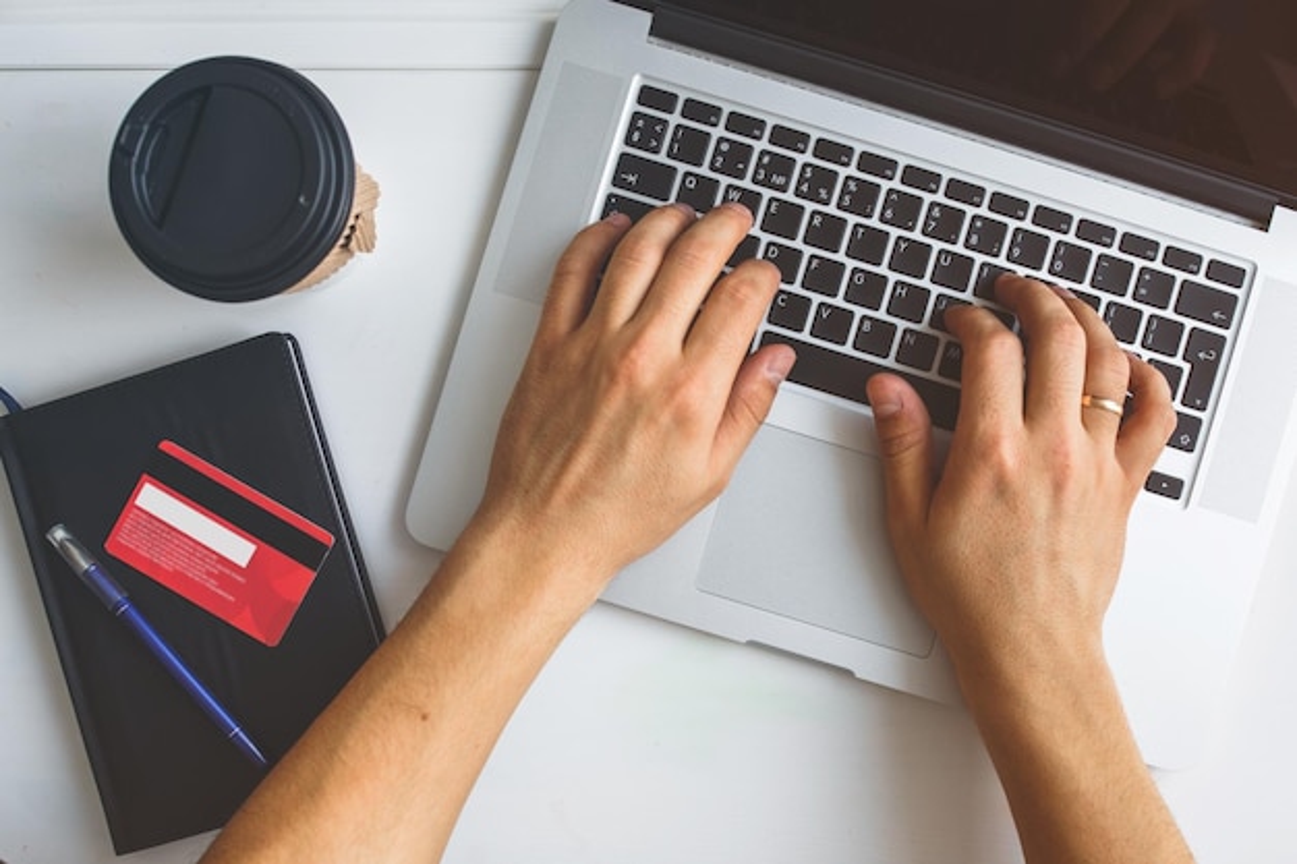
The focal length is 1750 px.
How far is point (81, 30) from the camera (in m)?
0.758
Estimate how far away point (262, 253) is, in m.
0.672
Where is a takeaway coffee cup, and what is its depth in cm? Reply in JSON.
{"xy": [239, 181], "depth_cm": 67.5}
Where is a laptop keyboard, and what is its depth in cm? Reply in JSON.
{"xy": [927, 257], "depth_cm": 72.7}
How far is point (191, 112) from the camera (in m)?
0.680
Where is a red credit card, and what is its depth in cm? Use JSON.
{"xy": [218, 543], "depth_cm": 73.8}
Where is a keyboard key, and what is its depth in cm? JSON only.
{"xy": [856, 373], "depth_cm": 72.5}
